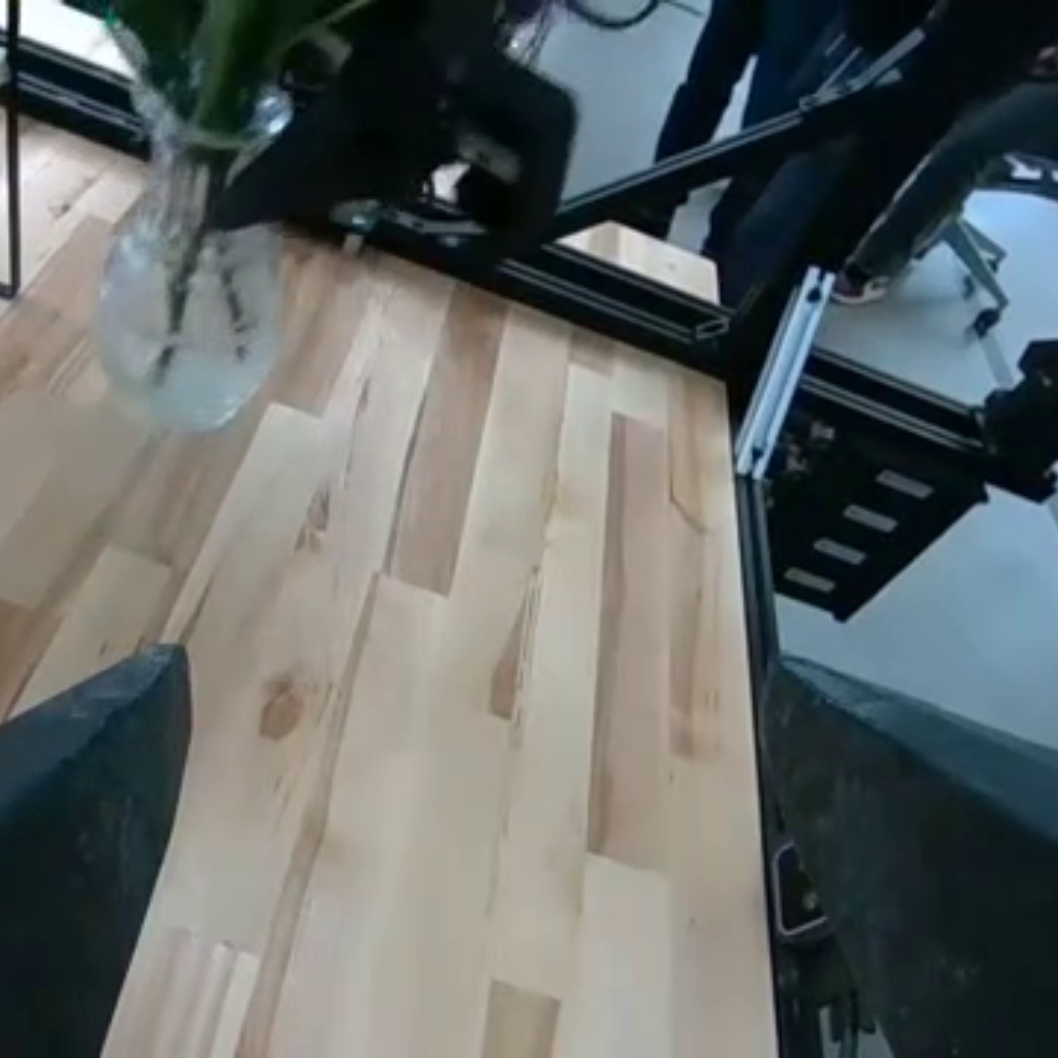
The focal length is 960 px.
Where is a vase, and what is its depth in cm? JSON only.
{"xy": [186, 333], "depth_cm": 36.4}
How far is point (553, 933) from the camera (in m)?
0.414
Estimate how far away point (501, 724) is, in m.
0.477
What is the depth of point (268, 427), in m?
0.563
